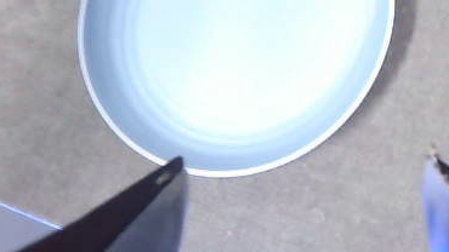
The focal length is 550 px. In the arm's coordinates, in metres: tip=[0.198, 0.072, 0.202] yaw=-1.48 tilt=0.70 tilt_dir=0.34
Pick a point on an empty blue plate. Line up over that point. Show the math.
Empty blue plate: pixel (234, 13)
Where the gripper would land: (375, 222)
Gap right in the picture ≈ -0.088 m
Gap up in the picture ≈ 0.133 m
Picture right, in the arm's axes = (cos(yaw), sin(yaw)) = (cos(-1.48), sin(-1.48)) = (0.091, -0.996)
Picture up, in the arm's axes = (-sin(yaw), cos(yaw)) = (0.996, 0.091)
Move = gap right × picture right + gap up × picture up = -0.088 × (0.091, -0.996) + 0.133 × (0.996, 0.091) = (0.124, 0.100) m
New position = tip + move = (0.198, 0.072) + (0.124, 0.100) = (0.322, 0.172) m
Distance to move = √(0.124² + 0.100²) = 0.159 m
Lined up already (within 0.02 m)? 0.159 ≥ 0.02, so no
